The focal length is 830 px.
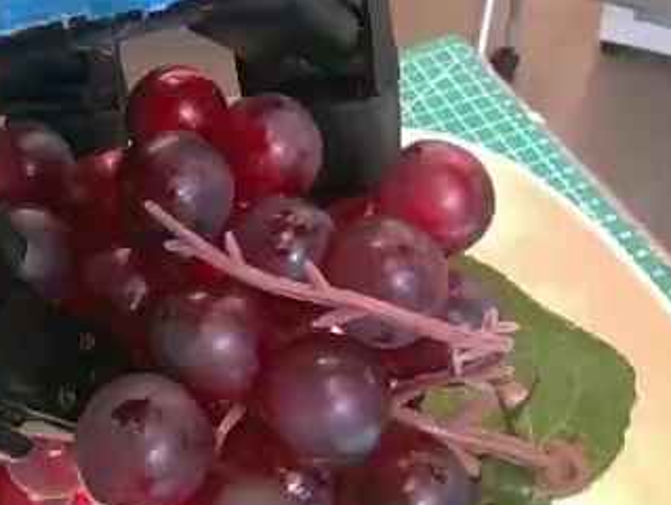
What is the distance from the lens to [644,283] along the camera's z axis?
0.897ft

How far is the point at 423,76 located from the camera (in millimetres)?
443

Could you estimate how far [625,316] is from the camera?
0.913ft

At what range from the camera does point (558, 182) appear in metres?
0.384

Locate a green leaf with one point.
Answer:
(562,396)

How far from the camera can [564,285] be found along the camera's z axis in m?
0.297

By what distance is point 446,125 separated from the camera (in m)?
0.414

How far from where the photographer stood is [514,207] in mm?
307
